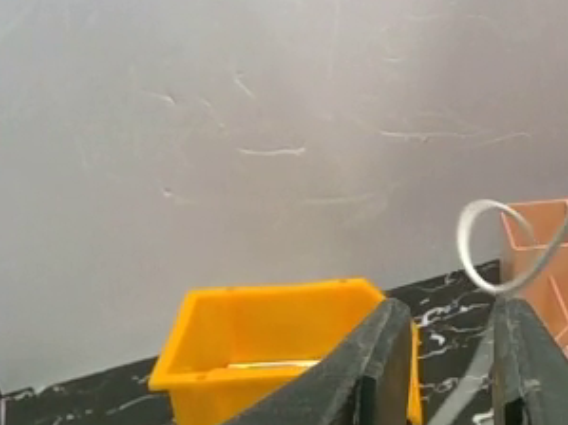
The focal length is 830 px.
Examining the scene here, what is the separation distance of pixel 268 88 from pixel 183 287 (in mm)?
197

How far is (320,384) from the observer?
10.4 centimetres

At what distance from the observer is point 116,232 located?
74.9 cm

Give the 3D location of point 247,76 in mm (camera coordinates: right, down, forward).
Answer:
(-26, -114, 720)

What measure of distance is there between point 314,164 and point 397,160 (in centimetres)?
8.1

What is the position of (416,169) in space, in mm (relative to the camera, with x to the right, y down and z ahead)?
(130, -42, 797)

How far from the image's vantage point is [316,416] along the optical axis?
0.092 metres

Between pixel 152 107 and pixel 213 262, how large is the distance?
0.154 metres

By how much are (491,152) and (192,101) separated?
0.963 feet

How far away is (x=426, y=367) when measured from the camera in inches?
26.52

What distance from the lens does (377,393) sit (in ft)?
0.387

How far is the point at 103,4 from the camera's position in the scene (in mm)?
673

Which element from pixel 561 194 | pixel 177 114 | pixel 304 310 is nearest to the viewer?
pixel 304 310

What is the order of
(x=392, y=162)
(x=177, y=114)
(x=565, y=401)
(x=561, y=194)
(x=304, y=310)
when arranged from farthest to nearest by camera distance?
(x=561, y=194)
(x=392, y=162)
(x=177, y=114)
(x=304, y=310)
(x=565, y=401)

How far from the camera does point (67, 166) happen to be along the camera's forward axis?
28.23 inches

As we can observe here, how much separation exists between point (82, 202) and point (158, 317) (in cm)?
12.9

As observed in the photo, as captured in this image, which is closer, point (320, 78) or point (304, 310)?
point (304, 310)

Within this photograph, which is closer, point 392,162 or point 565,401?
point 565,401

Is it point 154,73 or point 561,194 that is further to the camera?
point 561,194

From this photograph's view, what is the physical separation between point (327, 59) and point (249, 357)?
262 millimetres

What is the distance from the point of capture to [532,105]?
798mm

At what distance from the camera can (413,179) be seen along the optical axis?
0.799 meters

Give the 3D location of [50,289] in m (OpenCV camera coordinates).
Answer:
(-0.188, 0.065, 0.756)
